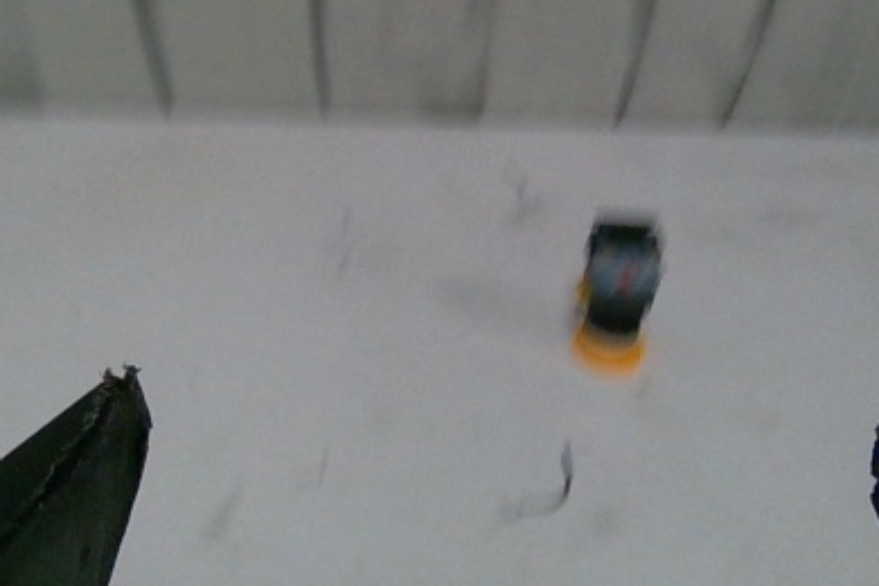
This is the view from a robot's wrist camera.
Operator: How much space is there between your fingertips and the yellow button at (609, 352)? Give it in inches. Tell me briefly.
Robot: approx 15.0 inches
